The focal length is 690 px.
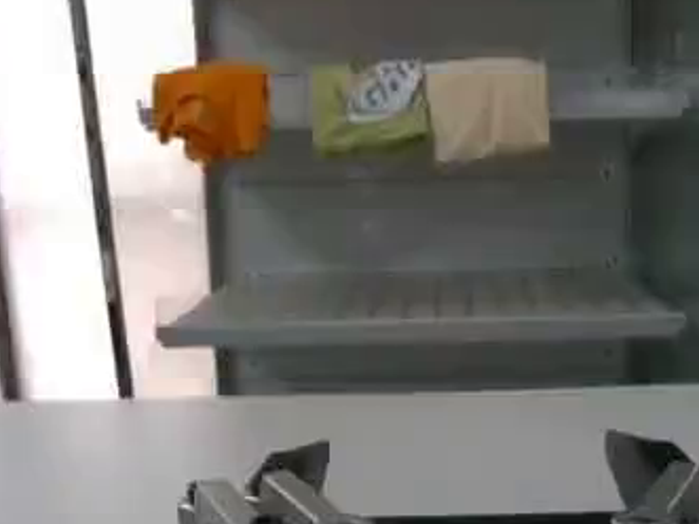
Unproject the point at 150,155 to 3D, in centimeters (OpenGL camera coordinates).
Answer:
(-47.7, 25.8, -179.8)

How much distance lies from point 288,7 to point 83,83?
583 millimetres

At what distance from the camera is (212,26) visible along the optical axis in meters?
1.555

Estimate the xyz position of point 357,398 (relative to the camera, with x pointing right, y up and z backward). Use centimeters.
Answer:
(0.9, -12.2, -61.8)

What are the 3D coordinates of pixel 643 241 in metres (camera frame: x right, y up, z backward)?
(0.613, 0.043, -1.370)

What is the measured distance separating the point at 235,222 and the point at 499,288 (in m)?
0.600

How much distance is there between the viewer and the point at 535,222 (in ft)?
4.821

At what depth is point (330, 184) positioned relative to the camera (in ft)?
4.979

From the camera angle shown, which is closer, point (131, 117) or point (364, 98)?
point (364, 98)

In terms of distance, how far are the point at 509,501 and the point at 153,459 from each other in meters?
0.266

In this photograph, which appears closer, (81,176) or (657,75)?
(657,75)

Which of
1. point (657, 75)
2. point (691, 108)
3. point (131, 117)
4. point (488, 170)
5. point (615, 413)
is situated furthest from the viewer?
point (131, 117)

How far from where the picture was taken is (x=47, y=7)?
5.981 ft

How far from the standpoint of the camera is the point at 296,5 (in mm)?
1518

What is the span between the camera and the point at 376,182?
150.5 centimetres

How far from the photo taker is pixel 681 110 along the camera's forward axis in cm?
107.7

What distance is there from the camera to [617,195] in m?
1.437

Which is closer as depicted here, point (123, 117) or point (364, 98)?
point (364, 98)

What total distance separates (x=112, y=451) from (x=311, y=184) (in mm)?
1032

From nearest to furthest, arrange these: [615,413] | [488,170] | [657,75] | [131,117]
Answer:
[615,413] < [657,75] < [488,170] < [131,117]

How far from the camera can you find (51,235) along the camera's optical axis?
190.7 centimetres

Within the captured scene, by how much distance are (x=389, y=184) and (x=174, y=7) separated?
2.291 feet

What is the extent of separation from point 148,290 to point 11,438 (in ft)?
4.260
